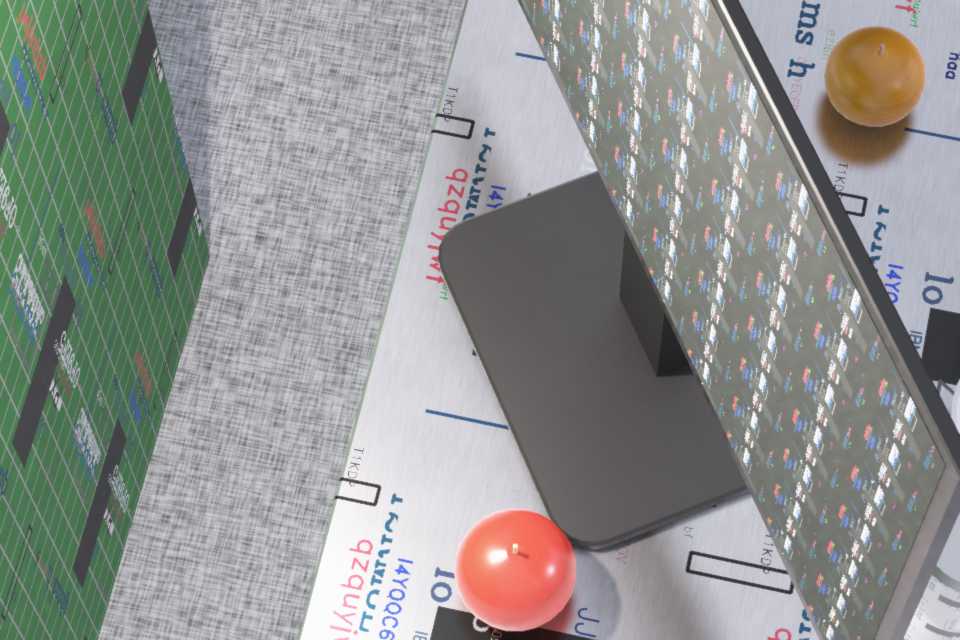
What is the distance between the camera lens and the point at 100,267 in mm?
2101

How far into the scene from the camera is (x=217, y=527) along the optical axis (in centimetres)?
239.8

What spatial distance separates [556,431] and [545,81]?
23.4 centimetres

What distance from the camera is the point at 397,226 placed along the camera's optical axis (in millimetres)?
2511

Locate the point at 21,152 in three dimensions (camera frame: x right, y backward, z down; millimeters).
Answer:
(-306, -1823, -112)

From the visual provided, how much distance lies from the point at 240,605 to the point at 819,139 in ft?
2.936

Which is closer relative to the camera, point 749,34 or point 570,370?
point 749,34

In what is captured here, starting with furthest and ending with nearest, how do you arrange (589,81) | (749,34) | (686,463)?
(686,463) > (589,81) > (749,34)

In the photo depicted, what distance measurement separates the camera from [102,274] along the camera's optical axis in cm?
211.2

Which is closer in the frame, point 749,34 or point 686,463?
point 749,34

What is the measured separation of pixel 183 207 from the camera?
92.50 inches

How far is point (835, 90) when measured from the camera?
1.633 metres

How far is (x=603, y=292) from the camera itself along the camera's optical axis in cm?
161.2

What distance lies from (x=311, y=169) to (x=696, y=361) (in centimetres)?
115.8

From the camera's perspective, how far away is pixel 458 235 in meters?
1.628

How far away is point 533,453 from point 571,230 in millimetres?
144

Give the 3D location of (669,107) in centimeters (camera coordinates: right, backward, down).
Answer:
(8.8, -127.6, -9.9)

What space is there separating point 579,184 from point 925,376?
599mm

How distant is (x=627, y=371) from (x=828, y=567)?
311 mm

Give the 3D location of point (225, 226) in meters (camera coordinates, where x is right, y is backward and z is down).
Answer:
(-0.234, -2.514, -0.086)

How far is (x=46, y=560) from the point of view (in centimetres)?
211.9

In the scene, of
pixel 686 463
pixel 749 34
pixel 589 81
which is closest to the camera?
pixel 749 34

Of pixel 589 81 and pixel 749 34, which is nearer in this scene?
pixel 749 34
